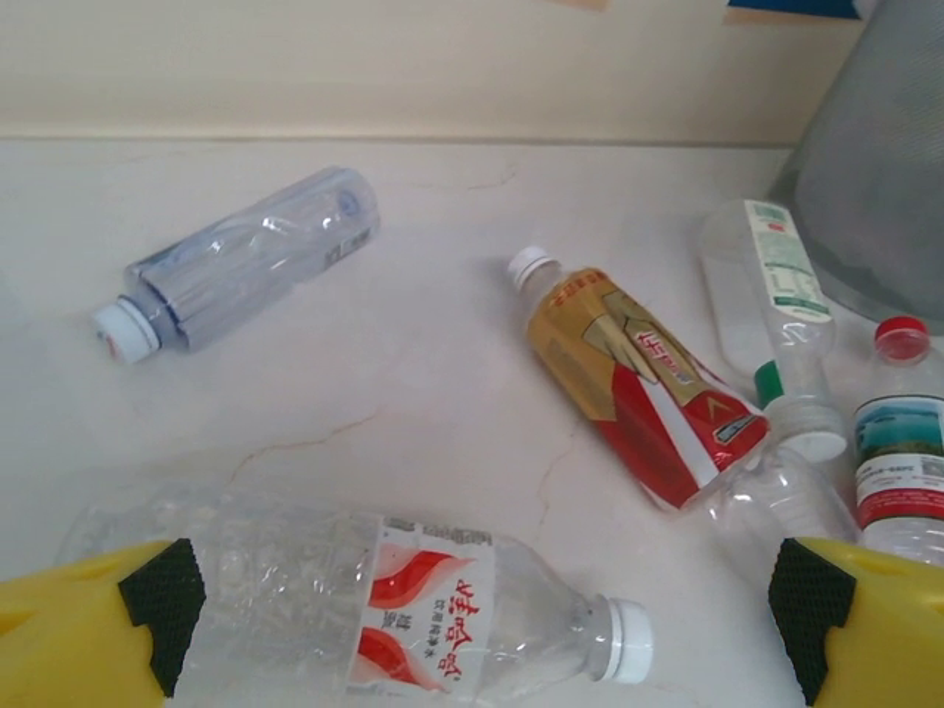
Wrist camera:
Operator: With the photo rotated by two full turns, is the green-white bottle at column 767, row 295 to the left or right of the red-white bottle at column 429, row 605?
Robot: right
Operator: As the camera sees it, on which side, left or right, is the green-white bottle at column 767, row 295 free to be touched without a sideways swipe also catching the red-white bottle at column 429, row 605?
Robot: right
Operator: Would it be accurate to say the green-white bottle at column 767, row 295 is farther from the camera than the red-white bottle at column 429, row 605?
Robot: yes
